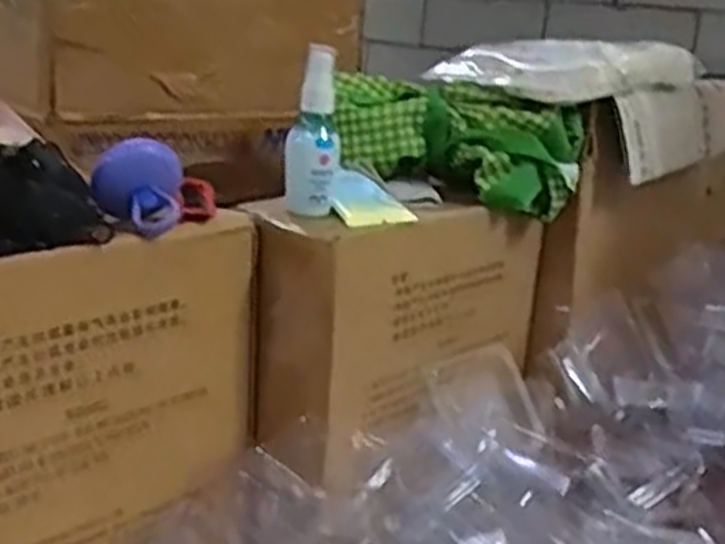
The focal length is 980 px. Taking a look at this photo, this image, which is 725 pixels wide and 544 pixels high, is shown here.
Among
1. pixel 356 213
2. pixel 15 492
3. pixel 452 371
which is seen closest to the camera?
pixel 15 492

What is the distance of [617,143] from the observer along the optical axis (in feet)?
2.870

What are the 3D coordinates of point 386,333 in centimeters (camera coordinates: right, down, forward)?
(1.8, 4.6, 74.1)

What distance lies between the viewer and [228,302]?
0.686 m

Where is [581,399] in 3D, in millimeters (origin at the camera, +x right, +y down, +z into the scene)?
(188, 109, 836)

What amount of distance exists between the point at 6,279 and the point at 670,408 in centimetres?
54.4

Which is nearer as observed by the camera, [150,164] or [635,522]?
[150,164]

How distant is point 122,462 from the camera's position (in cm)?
65.2

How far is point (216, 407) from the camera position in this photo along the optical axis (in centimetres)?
70.1

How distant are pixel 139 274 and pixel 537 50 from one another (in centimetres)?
42.3

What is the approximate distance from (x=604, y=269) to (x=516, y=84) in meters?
0.203

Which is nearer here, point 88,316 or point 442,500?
point 88,316

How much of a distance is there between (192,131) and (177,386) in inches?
11.41

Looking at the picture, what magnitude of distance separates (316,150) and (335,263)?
92 millimetres

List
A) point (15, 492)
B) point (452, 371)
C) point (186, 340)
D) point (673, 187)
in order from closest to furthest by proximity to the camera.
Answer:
point (15, 492), point (186, 340), point (452, 371), point (673, 187)

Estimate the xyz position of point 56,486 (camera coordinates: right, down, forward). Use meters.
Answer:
(-0.192, 0.135, 0.620)

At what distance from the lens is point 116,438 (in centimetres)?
64.4

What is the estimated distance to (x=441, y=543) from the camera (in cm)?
70.2

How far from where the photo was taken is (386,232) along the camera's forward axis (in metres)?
0.717

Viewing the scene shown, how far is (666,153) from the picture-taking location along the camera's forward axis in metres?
0.902

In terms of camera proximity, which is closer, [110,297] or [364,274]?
[110,297]

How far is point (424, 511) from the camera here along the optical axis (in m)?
0.696

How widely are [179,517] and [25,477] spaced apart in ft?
0.420
